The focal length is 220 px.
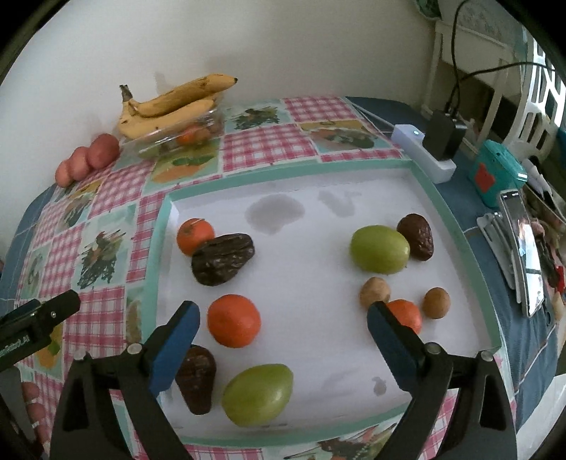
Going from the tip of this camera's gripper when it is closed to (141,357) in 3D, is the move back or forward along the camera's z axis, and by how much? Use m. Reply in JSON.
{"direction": "back", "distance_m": 0.070}

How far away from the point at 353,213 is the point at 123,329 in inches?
10.25

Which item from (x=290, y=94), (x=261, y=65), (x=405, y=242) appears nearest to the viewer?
(x=405, y=242)

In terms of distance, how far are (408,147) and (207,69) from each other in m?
0.395

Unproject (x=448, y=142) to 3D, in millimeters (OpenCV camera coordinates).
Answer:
(214, -129, 195)

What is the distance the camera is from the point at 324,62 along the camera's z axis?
331 mm

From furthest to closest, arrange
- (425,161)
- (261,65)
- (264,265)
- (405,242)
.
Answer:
(261,65) → (425,161) → (264,265) → (405,242)

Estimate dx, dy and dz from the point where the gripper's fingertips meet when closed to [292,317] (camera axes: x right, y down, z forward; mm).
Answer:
(7, 21, 32)

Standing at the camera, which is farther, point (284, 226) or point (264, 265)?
point (284, 226)

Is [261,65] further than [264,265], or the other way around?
[261,65]

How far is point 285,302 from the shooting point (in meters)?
0.168

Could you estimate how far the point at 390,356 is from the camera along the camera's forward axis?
75 millimetres

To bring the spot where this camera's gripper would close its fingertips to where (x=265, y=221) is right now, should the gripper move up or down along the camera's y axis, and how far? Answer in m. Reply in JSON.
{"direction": "up", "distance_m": 0.057}

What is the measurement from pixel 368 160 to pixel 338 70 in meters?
0.313

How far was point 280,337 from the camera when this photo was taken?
0.154 meters

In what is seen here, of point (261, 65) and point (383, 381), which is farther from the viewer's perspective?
point (261, 65)

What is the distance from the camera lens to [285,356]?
146 millimetres

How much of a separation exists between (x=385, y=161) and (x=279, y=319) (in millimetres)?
203

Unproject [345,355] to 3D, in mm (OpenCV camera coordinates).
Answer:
(47, 84, 143)

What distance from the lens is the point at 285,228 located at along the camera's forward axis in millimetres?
204

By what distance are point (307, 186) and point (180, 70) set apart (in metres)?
0.370

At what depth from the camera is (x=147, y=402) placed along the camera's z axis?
42 millimetres

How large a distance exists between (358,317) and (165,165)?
12.71 inches

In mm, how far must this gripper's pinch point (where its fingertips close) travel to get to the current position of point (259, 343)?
49

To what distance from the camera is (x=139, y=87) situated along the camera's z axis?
0.293 m

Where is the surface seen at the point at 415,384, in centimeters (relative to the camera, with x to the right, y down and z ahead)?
(4.7, 5.0, 5.3)

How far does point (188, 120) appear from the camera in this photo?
25.5cm
